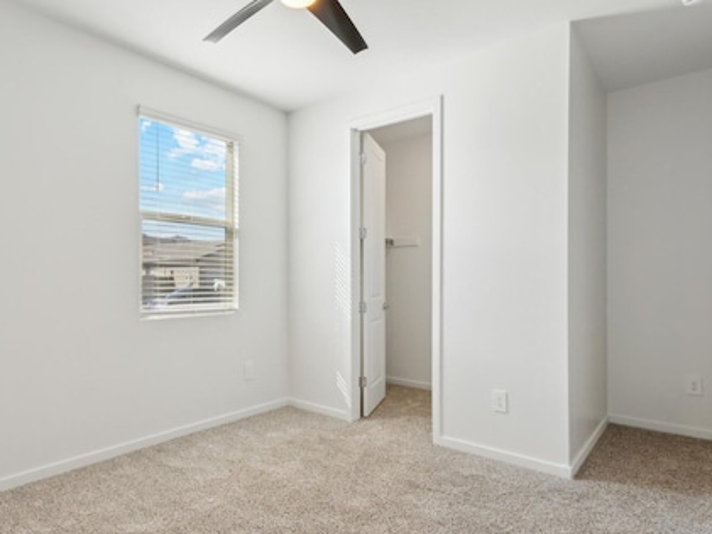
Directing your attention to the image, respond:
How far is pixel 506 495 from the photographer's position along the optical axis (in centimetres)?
257

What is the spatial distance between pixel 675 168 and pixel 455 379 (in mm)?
2224

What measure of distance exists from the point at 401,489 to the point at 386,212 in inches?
128

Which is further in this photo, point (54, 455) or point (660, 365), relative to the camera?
point (660, 365)

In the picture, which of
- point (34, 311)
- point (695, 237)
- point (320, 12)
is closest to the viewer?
point (320, 12)

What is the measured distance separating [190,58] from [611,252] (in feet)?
11.2

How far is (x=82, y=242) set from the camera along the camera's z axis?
274 cm

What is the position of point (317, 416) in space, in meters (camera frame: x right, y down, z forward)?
(-0.34, 1.22, 3.90)

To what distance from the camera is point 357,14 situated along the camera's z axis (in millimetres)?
2735

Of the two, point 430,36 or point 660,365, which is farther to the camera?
point 660,365

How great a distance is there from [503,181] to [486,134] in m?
0.33

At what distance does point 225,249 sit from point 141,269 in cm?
76

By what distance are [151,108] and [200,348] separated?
5.62ft

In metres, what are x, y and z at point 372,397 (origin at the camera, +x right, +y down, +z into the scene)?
(0.12, 1.12, 4.12)

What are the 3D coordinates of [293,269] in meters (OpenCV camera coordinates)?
(-0.57, 0.03, 4.17)

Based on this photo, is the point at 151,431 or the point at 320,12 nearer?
the point at 320,12

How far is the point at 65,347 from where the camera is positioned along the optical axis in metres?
2.64

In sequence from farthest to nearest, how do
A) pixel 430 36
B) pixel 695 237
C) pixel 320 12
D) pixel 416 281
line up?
1. pixel 416 281
2. pixel 695 237
3. pixel 430 36
4. pixel 320 12

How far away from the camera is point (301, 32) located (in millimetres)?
2863

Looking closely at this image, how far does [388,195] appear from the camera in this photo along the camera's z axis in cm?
532

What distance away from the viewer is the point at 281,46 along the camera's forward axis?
3017 mm

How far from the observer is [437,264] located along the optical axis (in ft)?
11.0

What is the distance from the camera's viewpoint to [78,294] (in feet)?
8.90
